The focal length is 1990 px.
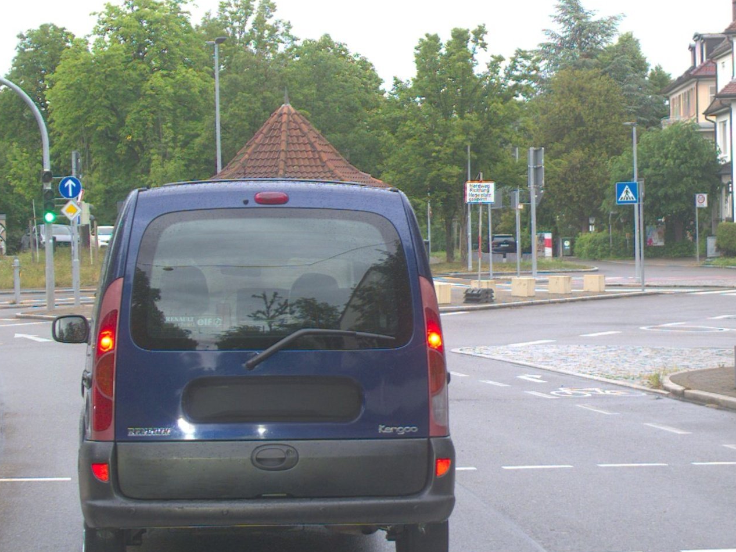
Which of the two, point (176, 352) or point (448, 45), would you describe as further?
point (448, 45)

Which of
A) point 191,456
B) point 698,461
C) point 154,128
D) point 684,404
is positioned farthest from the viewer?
point 154,128

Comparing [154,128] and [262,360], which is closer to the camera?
[262,360]

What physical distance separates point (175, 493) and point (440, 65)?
68481mm

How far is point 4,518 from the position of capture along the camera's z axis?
37.7ft

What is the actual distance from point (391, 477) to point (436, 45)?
224ft

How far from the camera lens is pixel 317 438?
8017mm

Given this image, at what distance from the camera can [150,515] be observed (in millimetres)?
8031

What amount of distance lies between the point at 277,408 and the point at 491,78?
68.6 metres

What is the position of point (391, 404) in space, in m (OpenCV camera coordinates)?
(0.10, 0.52, 8.07)

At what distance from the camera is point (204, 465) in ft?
26.3

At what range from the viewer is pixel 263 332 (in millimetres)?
8049

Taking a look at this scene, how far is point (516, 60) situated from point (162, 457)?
67752mm

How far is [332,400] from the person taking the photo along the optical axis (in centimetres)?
803

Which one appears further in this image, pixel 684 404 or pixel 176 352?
pixel 684 404

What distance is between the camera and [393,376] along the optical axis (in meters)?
8.13

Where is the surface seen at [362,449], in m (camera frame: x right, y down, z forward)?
(-0.02, 0.70, 8.05)

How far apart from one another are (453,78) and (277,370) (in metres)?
68.2

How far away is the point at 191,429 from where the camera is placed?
7998 millimetres

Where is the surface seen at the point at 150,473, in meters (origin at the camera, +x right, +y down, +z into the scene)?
(-0.87, 0.78, 7.98)

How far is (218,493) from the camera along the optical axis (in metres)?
7.97

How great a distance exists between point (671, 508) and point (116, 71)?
69.7m

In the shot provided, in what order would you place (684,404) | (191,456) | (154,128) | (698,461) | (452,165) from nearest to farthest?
(191,456)
(698,461)
(684,404)
(452,165)
(154,128)
